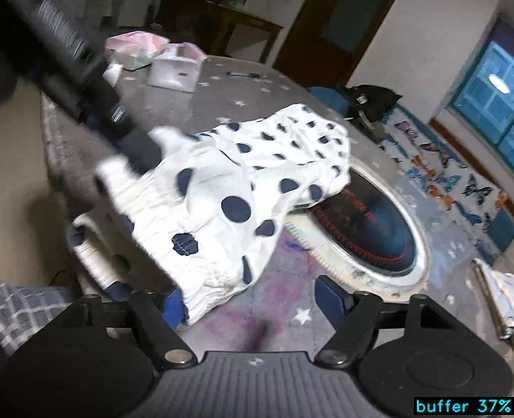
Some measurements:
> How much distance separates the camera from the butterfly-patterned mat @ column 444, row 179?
1.560 meters or so.
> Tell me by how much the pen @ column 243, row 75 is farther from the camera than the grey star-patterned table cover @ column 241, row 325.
It's 0.436 meters farther away.
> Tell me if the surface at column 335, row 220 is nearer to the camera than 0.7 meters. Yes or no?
Yes
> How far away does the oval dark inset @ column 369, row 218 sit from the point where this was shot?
Roughly 0.369 meters.
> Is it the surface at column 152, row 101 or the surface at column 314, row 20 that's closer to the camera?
The surface at column 152, row 101, I think.
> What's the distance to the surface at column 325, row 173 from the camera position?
0.310 meters or so.
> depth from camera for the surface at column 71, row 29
Estimated at 0.069 meters.
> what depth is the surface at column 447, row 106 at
2.023 meters, roughly.
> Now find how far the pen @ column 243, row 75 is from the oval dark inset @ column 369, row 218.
Approximately 0.478 meters.
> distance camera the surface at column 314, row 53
It's about 2.409 meters away.
